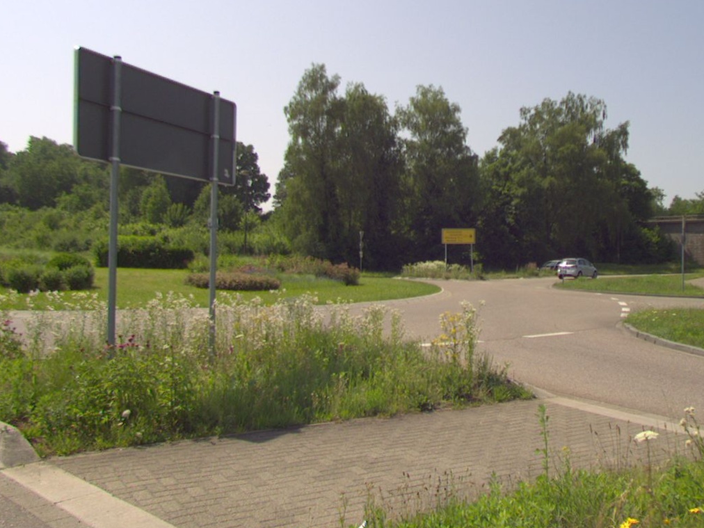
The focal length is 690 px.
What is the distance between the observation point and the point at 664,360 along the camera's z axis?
10.8 m

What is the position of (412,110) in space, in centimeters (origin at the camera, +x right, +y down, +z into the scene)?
(604, -1473, 6771)

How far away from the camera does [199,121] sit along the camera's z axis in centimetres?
902

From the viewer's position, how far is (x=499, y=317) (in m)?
18.5

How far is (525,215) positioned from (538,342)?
62196mm

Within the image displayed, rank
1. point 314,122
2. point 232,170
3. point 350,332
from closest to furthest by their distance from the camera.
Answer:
point 350,332, point 232,170, point 314,122

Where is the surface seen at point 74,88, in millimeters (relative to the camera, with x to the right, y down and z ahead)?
(-2796, -1731, 7286)

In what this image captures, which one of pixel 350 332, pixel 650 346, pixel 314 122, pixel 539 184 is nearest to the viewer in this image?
pixel 350 332

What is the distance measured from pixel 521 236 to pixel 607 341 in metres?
61.1

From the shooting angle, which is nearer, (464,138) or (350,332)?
(350,332)

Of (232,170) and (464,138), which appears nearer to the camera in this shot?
(232,170)

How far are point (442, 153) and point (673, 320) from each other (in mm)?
54161

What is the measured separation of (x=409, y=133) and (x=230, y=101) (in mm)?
60386

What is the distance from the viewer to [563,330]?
15552mm

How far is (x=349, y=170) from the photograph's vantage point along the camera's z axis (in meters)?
66.6

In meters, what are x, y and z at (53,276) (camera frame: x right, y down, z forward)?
(-8.72, 0.33, 21.47)

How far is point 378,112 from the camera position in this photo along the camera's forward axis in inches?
2519

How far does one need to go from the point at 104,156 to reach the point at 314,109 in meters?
55.1

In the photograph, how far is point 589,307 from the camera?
23.1m

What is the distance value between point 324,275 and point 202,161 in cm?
1929

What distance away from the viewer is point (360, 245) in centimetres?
5585

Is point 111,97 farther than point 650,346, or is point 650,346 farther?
point 650,346

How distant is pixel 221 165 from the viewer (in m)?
9.35
